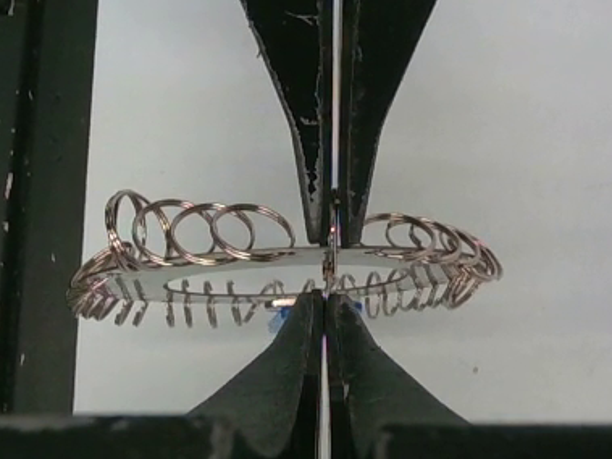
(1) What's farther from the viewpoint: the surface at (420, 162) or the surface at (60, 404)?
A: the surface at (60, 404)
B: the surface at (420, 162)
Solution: B: the surface at (420, 162)
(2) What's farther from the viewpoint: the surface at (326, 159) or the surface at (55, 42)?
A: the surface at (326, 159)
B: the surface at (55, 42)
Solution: B: the surface at (55, 42)
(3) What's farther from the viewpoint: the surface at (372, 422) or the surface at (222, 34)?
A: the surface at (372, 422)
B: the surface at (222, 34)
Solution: B: the surface at (222, 34)
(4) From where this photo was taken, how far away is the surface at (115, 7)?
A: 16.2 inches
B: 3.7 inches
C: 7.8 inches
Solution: A: 16.2 inches
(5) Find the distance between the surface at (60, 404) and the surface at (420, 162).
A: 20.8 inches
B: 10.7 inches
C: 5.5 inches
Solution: B: 10.7 inches
